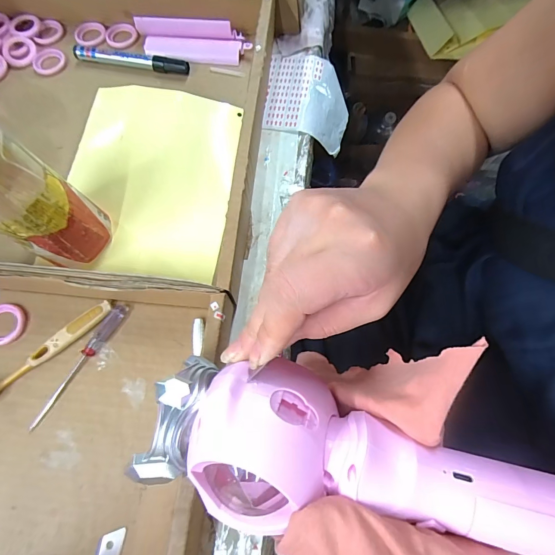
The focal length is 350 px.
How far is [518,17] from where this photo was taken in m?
0.232

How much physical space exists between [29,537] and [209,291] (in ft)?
0.769

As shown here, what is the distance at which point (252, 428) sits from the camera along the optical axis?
157 mm

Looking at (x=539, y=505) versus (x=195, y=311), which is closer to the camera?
(x=539, y=505)

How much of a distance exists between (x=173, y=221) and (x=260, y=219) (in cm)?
8.5

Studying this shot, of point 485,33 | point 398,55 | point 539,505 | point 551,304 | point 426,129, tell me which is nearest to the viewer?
point 539,505

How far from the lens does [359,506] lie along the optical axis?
0.160 m

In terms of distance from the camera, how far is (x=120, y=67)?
400 mm

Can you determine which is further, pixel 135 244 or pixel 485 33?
pixel 485 33

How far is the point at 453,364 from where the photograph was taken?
0.564ft

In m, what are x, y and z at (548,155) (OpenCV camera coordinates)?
(0.153, -0.069, 0.195)

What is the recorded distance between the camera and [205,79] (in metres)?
0.402

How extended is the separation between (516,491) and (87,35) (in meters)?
0.575

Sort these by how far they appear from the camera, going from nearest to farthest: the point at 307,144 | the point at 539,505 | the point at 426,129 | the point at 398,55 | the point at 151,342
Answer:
the point at 539,505 < the point at 426,129 < the point at 151,342 < the point at 307,144 < the point at 398,55

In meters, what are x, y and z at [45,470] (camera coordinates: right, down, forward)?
(-0.188, 0.156, 0.280)

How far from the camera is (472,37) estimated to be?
25.95 inches

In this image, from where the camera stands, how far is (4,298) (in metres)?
0.323

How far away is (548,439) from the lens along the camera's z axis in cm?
21.7

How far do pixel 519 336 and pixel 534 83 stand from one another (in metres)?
0.160

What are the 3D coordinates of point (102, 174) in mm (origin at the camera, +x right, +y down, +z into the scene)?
(-177, -105, 350)

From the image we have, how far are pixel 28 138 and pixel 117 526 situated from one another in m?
0.390

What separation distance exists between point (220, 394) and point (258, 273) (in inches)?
7.02
